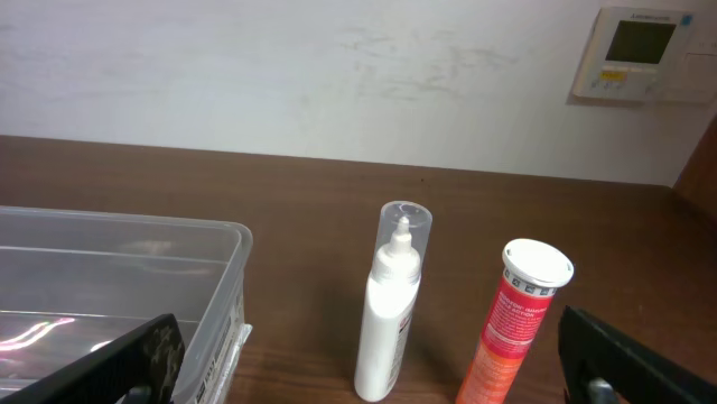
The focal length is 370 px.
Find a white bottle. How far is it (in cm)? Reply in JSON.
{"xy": [394, 278], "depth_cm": 21.4}
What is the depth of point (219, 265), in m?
0.274
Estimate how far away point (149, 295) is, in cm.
28.9
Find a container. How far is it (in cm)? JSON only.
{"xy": [103, 269], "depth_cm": 27.6}
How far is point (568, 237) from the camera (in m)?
0.465
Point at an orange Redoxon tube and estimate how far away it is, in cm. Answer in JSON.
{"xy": [539, 271], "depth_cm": 17.9}
